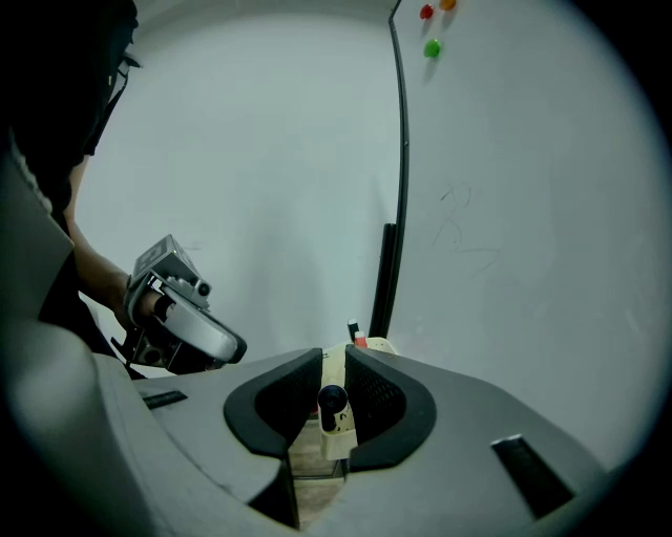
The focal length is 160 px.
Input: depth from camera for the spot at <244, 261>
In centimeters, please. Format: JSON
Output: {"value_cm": 57.6}
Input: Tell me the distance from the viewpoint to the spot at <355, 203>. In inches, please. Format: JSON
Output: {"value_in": 23.9}
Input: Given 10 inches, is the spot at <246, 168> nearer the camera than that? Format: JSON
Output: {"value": false}
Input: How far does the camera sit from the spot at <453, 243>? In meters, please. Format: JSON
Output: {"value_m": 0.114}
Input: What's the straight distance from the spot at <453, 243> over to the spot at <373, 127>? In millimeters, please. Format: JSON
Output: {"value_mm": 754}
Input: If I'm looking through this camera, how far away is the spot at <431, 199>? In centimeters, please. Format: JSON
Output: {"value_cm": 14.1}
